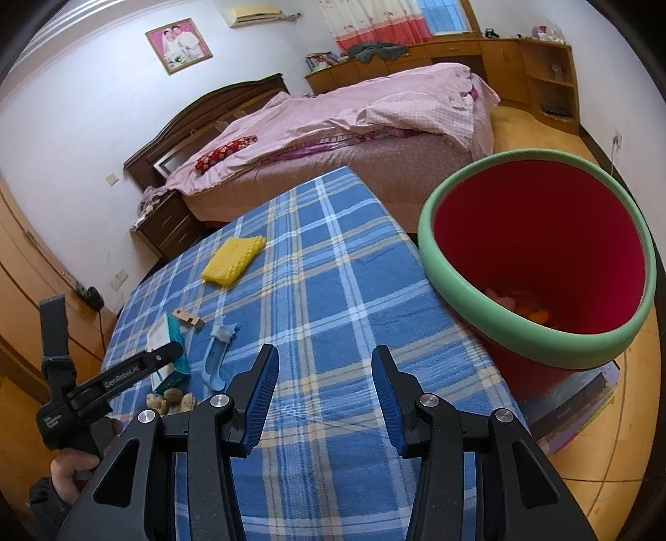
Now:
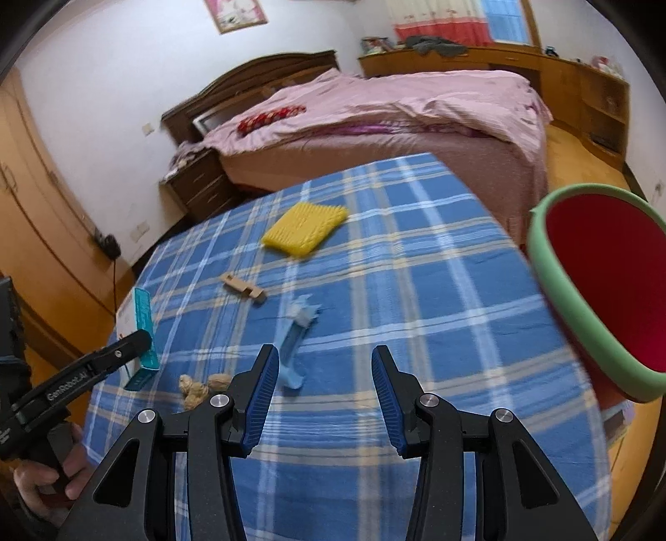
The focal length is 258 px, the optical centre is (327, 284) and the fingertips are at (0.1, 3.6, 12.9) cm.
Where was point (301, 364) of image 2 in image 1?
[224, 372]
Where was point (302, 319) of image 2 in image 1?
[223, 336]
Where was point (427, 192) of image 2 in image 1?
[333, 207]
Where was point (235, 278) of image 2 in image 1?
[182, 312]
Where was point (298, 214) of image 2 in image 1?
[227, 249]
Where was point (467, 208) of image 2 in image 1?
[367, 213]
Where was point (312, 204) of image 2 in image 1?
[240, 238]
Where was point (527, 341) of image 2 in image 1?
[408, 328]
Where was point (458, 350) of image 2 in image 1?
[339, 345]
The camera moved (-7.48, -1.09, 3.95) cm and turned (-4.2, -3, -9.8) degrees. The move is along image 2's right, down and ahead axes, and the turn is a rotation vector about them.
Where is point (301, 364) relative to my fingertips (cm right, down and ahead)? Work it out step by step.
Same point in image 1: (224, 372)
Lens distortion: too large to triangulate
Depth ~ 18.4 cm
Right of the camera ~ -1.9 cm
Down from the camera ~ 5.9 cm
Offset = (right, down, depth) - fingertips = (-1.9, 5.9, 18.4) - (0.1, 3.6, 12.9) = (-2.0, 2.3, 5.5) cm
If I closed now, would that point be between the fingertips? no
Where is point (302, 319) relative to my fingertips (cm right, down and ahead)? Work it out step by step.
Same point in image 1: (223, 336)
Lens distortion: too large to triangulate
Depth ~ 19.8 cm
Right of the camera = (x - centre x) * depth / focal length = (302 - 327) * 19.8 / 258 = -1.9 cm
Down from the camera = (y - centre y) * depth / focal length = (319 - 284) * 19.8 / 258 = 2.7 cm
Offset = (right, down, depth) - fingertips = (-1.9, 2.7, 19.8) - (0.1, 3.6, 12.9) = (-2.0, -0.9, 6.9) cm
If I closed now, would that point be between the fingertips? no
